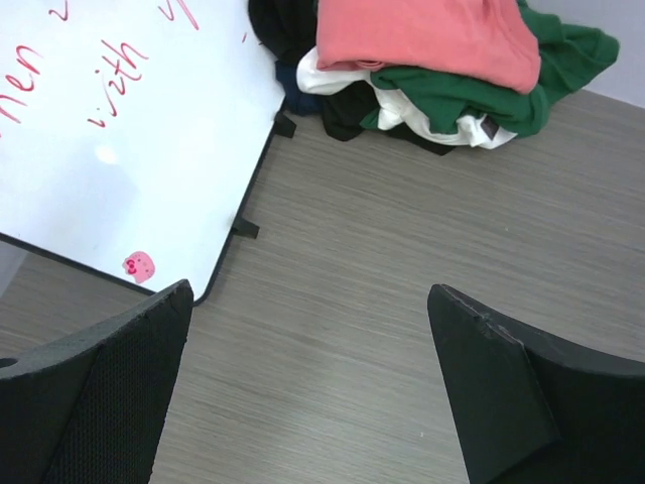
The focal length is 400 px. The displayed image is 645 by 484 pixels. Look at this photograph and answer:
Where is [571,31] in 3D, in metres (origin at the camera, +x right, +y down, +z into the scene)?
(0.283, -0.242, 0.445)

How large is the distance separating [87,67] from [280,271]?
269 mm

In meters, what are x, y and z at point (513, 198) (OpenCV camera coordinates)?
(0.246, -0.059, 0.509)

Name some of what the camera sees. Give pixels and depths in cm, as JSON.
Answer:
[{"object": "pink shirt", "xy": [423, 40], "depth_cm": 37.0}, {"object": "green shirt", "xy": [474, 96], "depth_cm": 39.3}]

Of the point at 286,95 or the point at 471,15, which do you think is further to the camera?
the point at 286,95

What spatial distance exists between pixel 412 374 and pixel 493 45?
347 mm

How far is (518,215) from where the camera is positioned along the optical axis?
19.73 inches

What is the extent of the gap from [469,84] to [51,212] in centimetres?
39.8

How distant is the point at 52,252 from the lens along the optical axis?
32.5 cm

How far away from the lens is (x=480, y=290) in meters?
0.464

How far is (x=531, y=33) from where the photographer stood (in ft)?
1.332

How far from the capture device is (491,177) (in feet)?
1.692

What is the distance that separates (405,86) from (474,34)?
0.080 metres

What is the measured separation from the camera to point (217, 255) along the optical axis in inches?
16.69

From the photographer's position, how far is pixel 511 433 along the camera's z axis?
8.9 cm

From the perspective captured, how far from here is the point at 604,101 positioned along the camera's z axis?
0.574m

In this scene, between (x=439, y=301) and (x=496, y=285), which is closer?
(x=439, y=301)

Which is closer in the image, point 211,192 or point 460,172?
point 211,192
